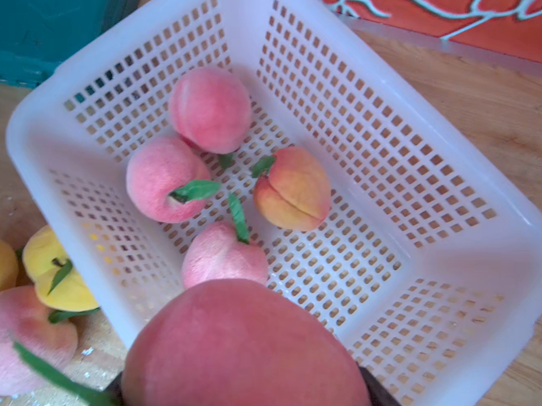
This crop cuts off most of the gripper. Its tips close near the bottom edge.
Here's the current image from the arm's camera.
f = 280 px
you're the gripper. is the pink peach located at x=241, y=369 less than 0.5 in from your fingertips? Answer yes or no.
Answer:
no
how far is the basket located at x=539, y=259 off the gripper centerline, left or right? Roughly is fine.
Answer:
20 cm to the right
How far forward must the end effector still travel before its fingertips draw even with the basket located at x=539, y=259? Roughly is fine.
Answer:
~10 cm
